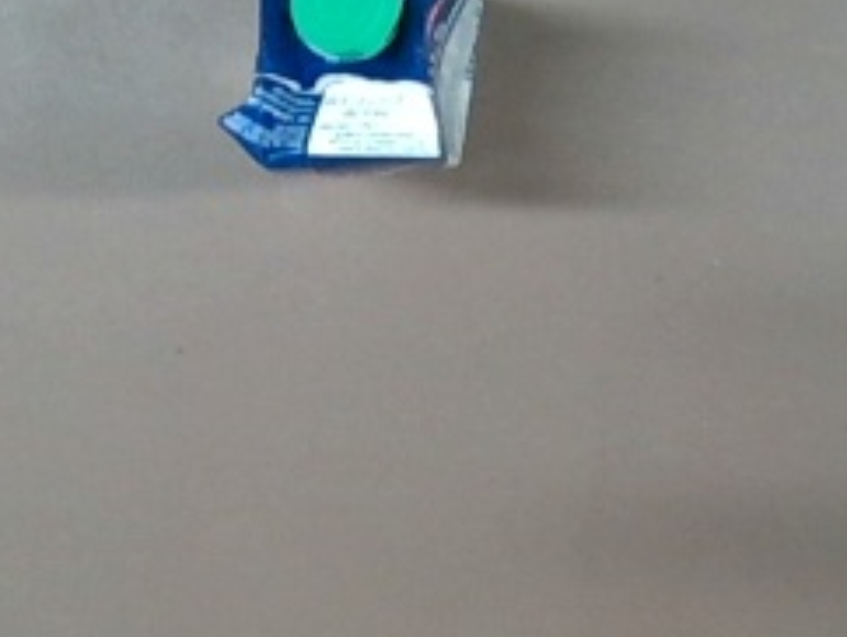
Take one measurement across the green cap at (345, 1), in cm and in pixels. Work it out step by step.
Physical span ≈ 3.1 cm
Opposite edges: (292, 1), (404, 1)
Span in the image = 404 − 292 = 112 px
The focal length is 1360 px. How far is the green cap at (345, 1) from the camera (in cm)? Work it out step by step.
Distance = focal length × physical span ÷ span in the image = 1360 × 3.1 ÷ 112 = 37.6 cm
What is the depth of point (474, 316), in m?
0.607
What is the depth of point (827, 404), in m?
0.613
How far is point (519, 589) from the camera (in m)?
0.636
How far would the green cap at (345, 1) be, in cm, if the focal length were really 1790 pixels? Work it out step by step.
Distance = focal length × physical span ÷ span in the image = 1790 × 3.1 ÷ 112 = 49.5 cm
